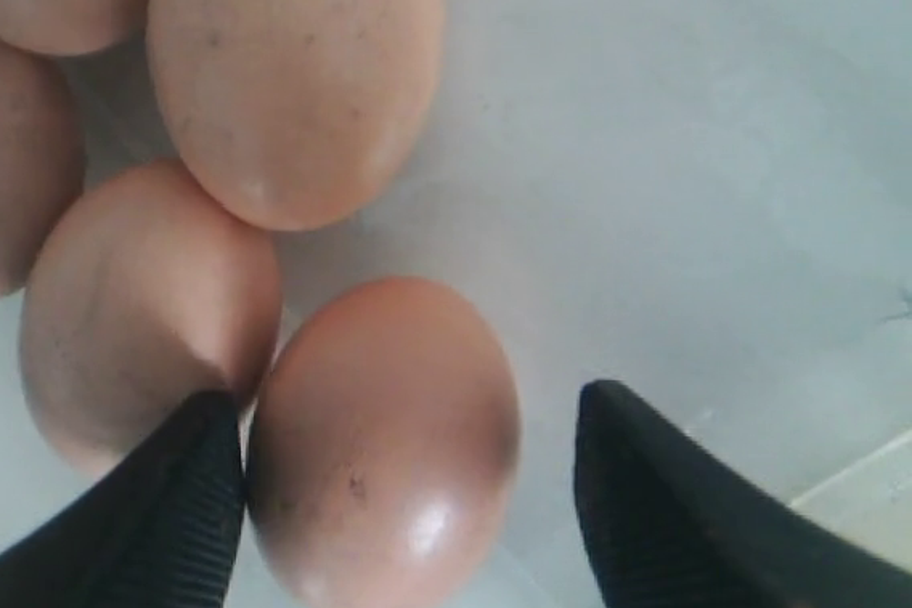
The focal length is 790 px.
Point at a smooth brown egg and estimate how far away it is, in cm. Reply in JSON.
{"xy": [153, 300], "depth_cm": 11.3}
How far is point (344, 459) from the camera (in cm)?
10.7
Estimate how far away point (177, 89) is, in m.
0.108
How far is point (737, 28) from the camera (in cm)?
12.7
